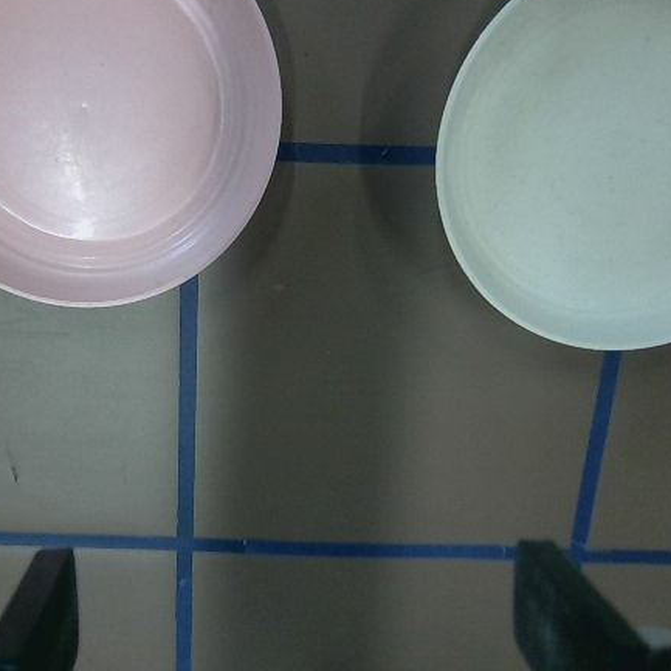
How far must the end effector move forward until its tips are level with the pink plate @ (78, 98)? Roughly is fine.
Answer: 22 centimeters
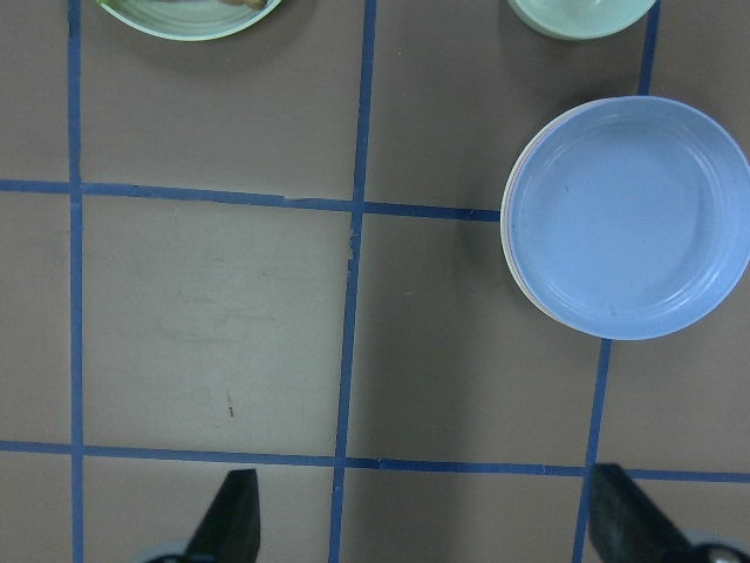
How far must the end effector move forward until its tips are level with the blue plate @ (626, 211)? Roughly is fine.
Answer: 34 centimeters
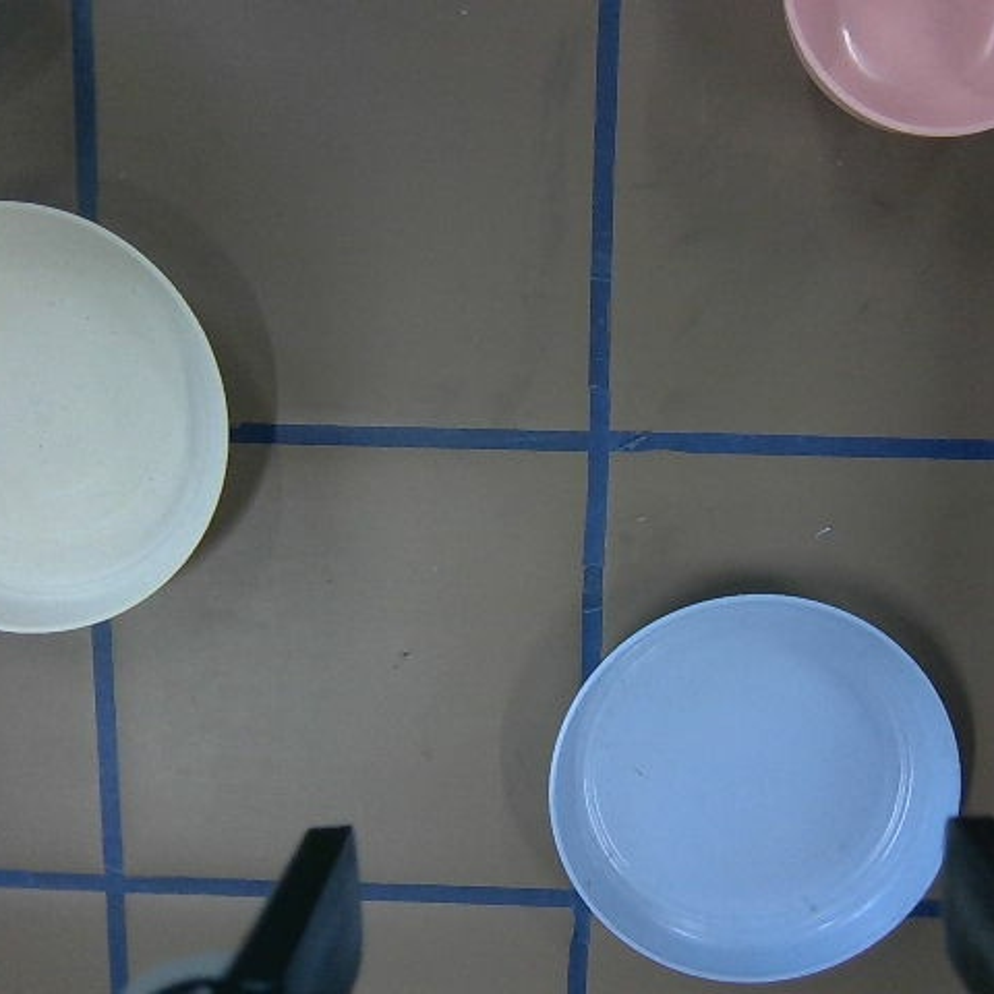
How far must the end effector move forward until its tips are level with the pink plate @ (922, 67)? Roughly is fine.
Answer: 30 centimeters
